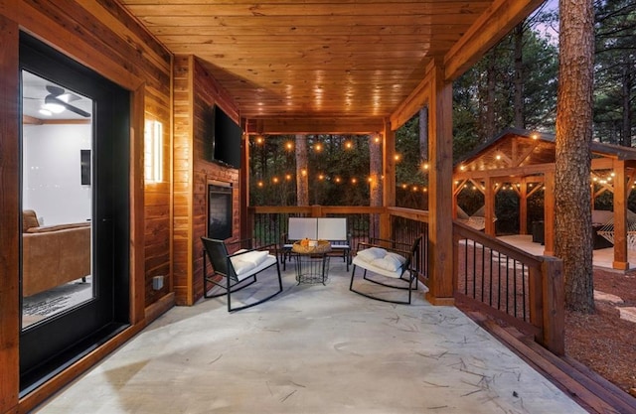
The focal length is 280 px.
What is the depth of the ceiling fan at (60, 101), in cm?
238.2
